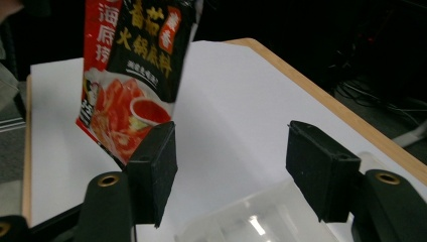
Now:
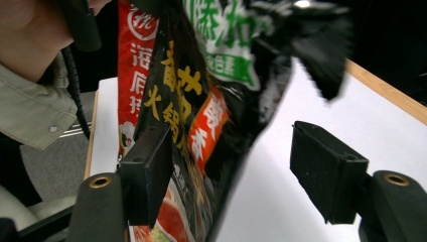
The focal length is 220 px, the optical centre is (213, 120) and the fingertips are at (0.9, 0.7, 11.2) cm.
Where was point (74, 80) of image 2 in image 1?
[10, 57]
